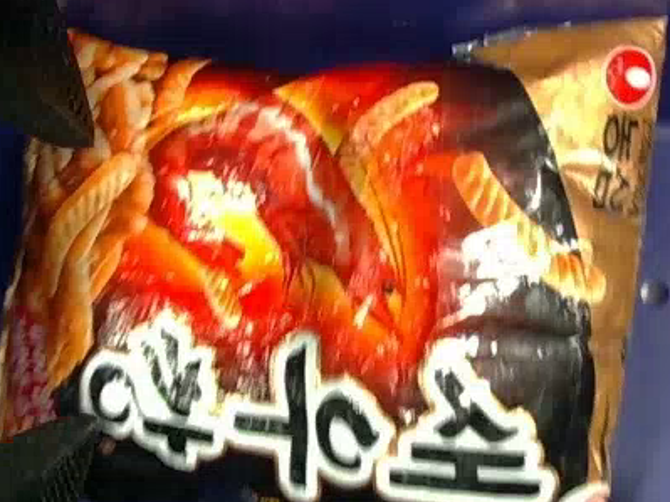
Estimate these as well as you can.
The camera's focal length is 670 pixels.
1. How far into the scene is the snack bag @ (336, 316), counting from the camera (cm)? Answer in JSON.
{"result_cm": 18.7}
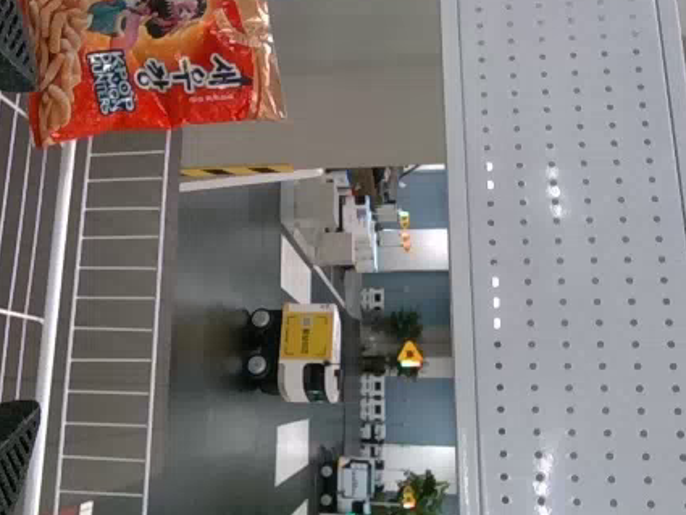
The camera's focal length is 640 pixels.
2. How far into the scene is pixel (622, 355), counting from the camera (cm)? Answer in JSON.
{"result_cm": 49.1}
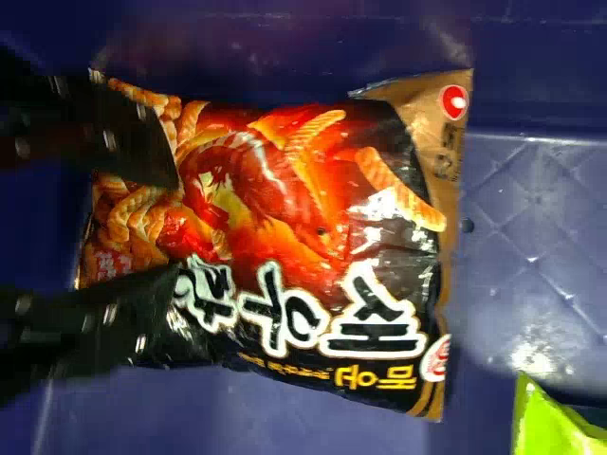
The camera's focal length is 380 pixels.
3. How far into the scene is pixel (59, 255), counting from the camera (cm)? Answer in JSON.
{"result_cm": 22.5}
